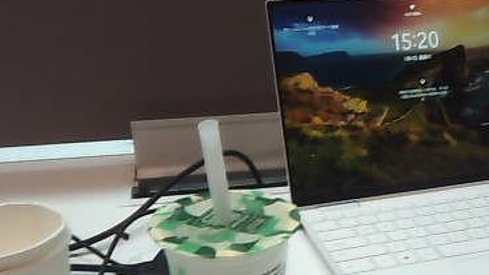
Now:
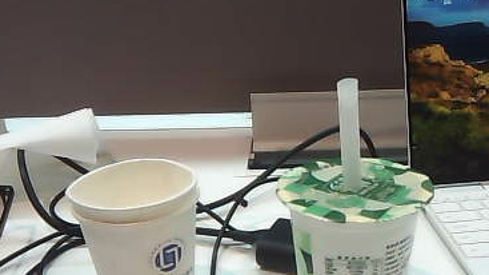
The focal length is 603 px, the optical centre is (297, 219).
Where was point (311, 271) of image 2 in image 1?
out of view
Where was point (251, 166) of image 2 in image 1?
[135, 194]
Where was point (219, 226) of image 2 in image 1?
[100, 261]
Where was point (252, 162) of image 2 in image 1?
[136, 190]
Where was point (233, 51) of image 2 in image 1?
[110, 80]
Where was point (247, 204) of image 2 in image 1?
[128, 237]
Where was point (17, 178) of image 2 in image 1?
out of view
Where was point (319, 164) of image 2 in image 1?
[192, 199]
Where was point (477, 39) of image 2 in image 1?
[342, 67]
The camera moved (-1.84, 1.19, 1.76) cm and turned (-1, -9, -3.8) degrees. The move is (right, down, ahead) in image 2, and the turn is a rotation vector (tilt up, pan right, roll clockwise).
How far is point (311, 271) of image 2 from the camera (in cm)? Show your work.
Match in image 1: out of view, so can't triangulate
Estimated depth ≈ 35.4 cm
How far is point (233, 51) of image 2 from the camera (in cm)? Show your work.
Match in image 1: (110, 80)
Lens distortion: small
Corrected for the turn = (110, 80) rotated by (1, 9, 3.8) degrees = (219, 65)
Shift in x = 219 - 233 = -14 px
Pixels from centre = 219 - 297 = -78 px
Depth = (focal length * move right - pixels from centre * move ahead) / shift = (603 * (-1.84) - (-78) * 1.76) / (-14) = (-1109.52 - (-137.28)) / (-14) = -972.24 / (-14) = 69.4 cm
